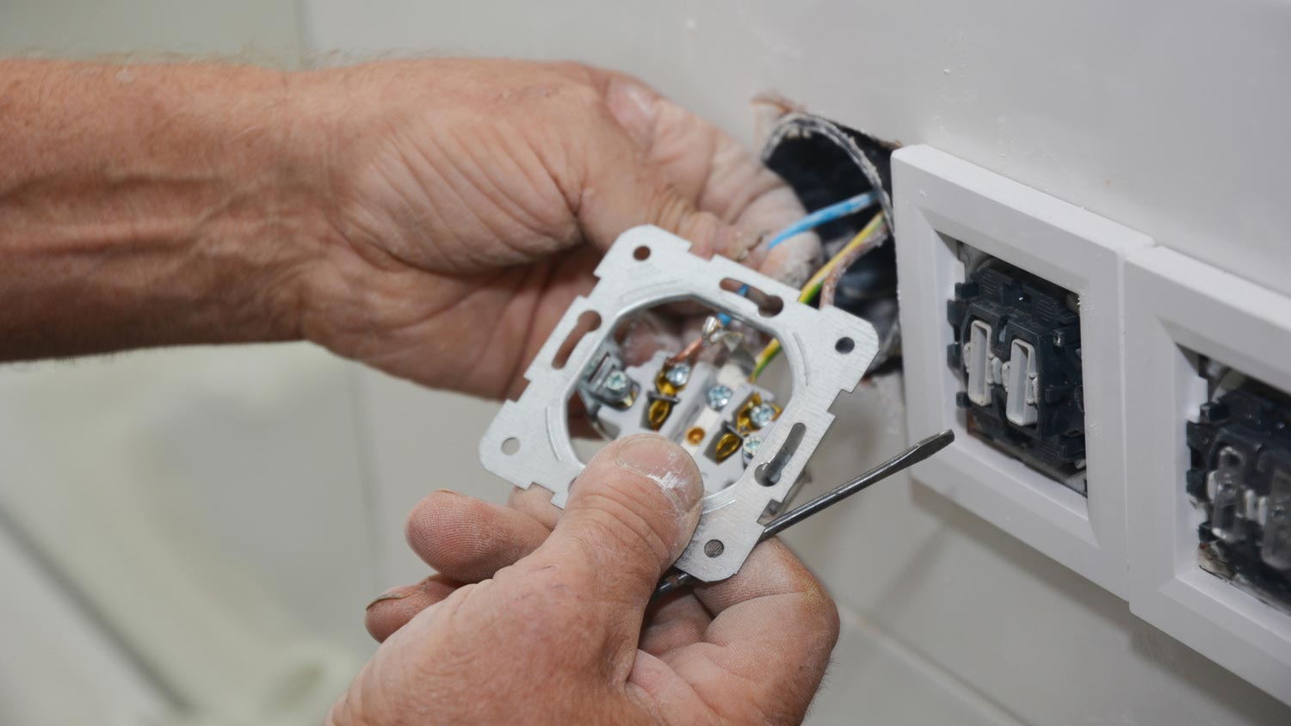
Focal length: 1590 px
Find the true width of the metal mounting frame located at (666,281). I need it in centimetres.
About 7.4 centimetres.

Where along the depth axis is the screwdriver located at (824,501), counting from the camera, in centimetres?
I'd estimate 31.0 centimetres.

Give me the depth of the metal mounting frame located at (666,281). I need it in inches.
Looks like 13.5 inches.

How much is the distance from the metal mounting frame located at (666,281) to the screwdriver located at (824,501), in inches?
Around 2.5 inches.

